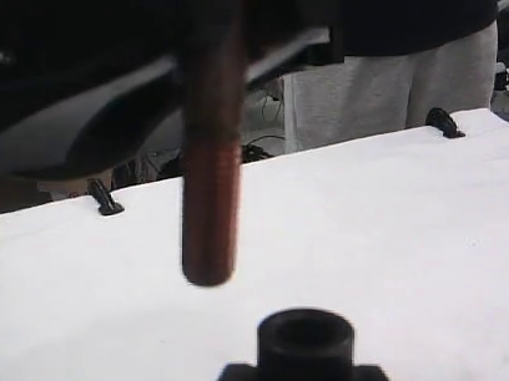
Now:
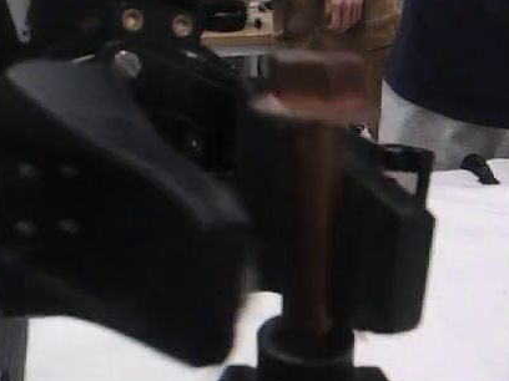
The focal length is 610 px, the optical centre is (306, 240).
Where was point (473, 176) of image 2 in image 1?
[437, 131]
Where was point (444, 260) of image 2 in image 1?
[413, 218]
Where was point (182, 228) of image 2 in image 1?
moved
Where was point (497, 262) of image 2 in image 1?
[467, 214]
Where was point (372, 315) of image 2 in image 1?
moved
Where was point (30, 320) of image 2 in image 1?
out of view
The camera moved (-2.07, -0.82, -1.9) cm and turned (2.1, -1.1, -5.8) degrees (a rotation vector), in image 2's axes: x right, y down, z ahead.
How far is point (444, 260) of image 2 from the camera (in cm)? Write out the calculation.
Match in image 1: (413, 218)
Lens distortion: small
With the camera's turn undone = (413, 218) rotated by (-2.1, 1.1, 5.8) degrees = (426, 252)
Parallax in x = 426 - 444 = -18 px
Pixels from centre = 426 - 306 = 120 px
Depth = (focal length * move right - pixels from centre * move ahead) / parallax = (610 * (-2.07) - 120 * (-1.9)) / (-18) = (-1262.7 - (-228)) / (-18) = -1034.7 / (-18) = 57.5 cm
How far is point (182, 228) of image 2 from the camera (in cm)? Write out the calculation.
Match in image 1: it moved, so can't triangulate
Depth by eye ≈ 8.3 cm
